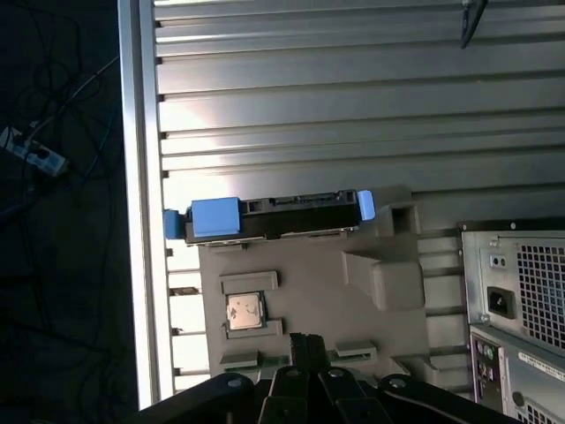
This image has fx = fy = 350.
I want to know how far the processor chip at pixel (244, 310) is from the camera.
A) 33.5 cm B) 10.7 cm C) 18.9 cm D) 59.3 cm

A

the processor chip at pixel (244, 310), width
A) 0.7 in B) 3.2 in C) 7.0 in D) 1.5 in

D

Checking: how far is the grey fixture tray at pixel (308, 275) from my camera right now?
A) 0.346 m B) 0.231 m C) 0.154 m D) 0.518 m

A

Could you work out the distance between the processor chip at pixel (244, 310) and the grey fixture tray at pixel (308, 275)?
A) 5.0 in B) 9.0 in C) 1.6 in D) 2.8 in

D

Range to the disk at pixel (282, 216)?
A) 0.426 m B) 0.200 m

B

